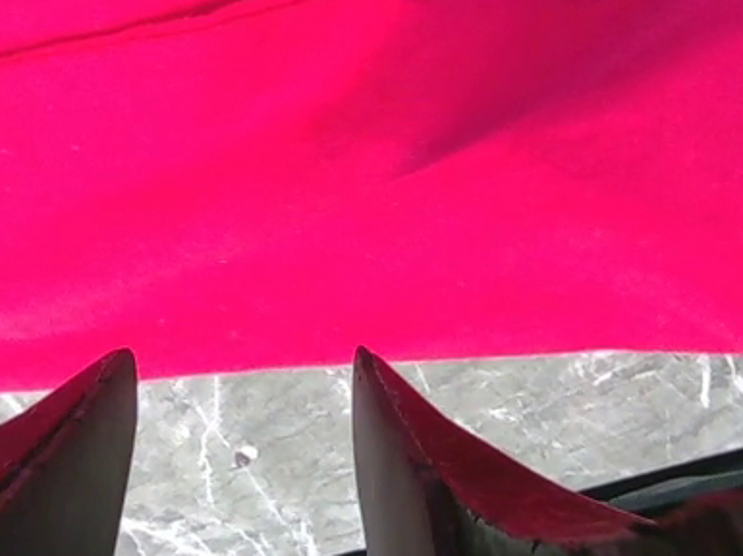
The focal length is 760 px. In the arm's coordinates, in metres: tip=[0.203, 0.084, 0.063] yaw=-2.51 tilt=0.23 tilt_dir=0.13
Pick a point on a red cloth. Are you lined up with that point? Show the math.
Red cloth: pixel (18, 97)
Where the gripper would land: (291, 205)
Offset right in the picture ≈ -0.065 m
Offset up in the picture ≈ 0.024 m
Picture right, in the arm's axes = (cos(yaw), sin(yaw)) = (cos(-2.51), sin(-2.51)) = (-0.807, -0.590)
Picture up, in the arm's axes = (-sin(yaw), cos(yaw)) = (0.590, -0.807)
Move = offset right × picture right + offset up × picture up = -0.065 × (-0.807, -0.590) + 0.024 × (0.590, -0.807) = (0.067, 0.019) m
New position = tip + move = (0.203, 0.084) + (0.067, 0.019) = (0.270, 0.103) m
Distance to move = √(0.067² + 0.019²) = 0.070 m
Lined up (within 0.02 m)? 0.070 ≥ 0.02, so no
